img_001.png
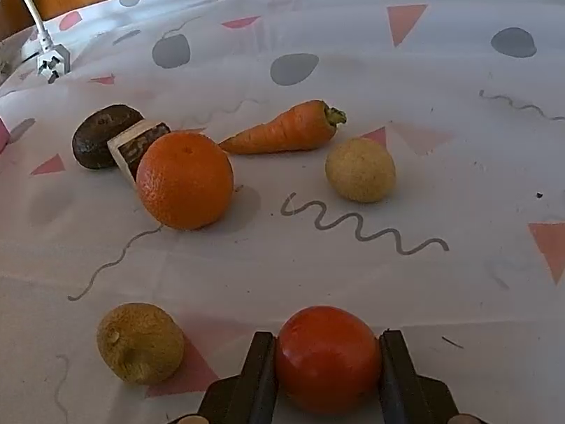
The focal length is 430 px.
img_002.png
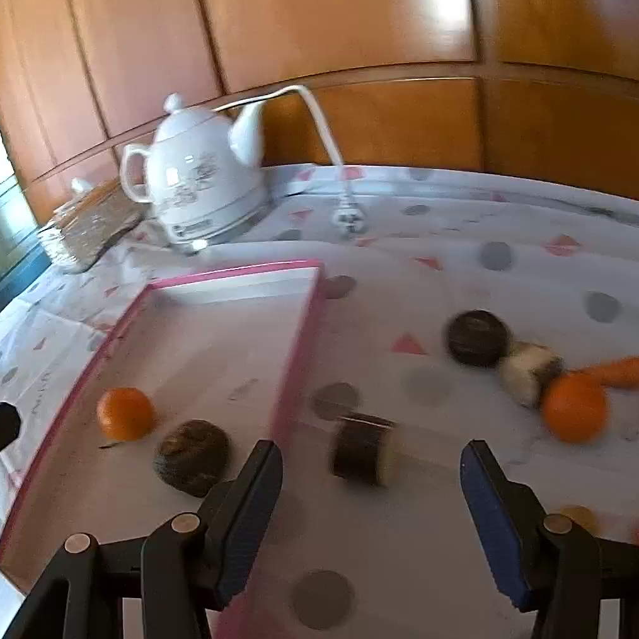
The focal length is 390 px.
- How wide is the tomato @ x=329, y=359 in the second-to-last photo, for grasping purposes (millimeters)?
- 27 mm
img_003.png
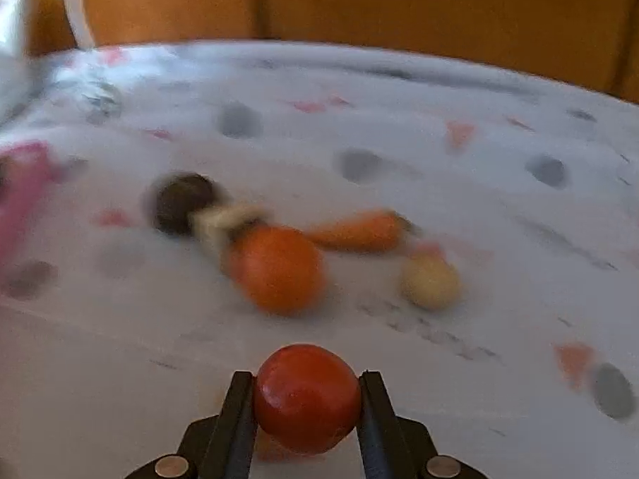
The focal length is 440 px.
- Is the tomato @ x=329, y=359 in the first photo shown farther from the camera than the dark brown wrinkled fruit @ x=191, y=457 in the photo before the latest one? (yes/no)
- no
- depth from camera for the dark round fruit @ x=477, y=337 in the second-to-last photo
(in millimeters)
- 236 mm
